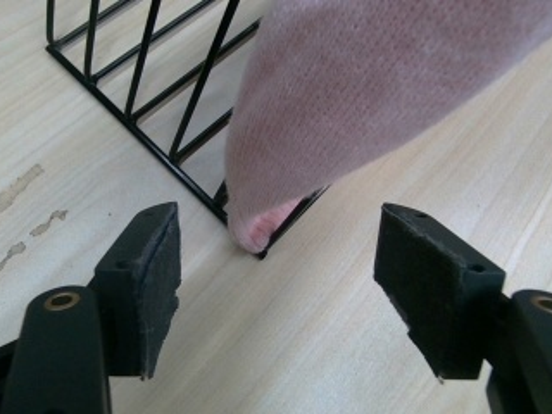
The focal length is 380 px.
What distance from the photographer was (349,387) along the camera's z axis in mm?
170

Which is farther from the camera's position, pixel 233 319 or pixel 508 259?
pixel 508 259

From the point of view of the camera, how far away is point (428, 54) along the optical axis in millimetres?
74

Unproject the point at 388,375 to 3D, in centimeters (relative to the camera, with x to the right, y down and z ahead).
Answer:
(5.1, 7.7, 17.5)

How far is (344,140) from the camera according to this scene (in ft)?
0.313

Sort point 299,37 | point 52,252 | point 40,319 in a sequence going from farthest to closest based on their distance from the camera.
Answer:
1. point 52,252
2. point 299,37
3. point 40,319

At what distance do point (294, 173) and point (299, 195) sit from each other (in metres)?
0.012

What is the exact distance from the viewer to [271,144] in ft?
0.351

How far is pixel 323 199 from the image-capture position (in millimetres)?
197

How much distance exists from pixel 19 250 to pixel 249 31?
17.1 centimetres

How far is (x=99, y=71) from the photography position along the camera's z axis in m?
0.191

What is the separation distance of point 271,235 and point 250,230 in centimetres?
2.9

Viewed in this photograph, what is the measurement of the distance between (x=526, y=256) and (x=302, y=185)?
0.520ft

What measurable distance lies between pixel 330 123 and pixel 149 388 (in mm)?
134

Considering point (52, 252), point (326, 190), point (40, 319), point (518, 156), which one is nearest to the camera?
point (40, 319)

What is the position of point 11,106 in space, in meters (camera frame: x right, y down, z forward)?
(-0.136, -0.052, 0.181)

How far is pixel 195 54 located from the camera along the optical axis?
21.2 cm

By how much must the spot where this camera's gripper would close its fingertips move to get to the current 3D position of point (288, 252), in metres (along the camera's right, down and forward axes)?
(0.005, 0.015, 0.070)

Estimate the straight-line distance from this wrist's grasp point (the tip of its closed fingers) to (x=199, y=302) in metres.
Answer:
0.075

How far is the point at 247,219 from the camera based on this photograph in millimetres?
144

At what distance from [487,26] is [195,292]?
0.145 m

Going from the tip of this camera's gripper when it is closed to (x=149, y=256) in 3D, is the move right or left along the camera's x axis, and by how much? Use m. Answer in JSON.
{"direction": "left", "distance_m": 0.027}

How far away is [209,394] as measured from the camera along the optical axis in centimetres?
15.9

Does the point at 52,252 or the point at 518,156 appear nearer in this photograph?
the point at 52,252

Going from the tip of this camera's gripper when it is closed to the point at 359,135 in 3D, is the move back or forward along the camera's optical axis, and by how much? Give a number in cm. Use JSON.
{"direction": "back", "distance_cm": 2.1}

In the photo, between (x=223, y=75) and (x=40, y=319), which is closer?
(x=40, y=319)

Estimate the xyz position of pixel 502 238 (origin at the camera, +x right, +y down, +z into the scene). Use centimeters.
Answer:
(12.0, 1.7, 20.7)
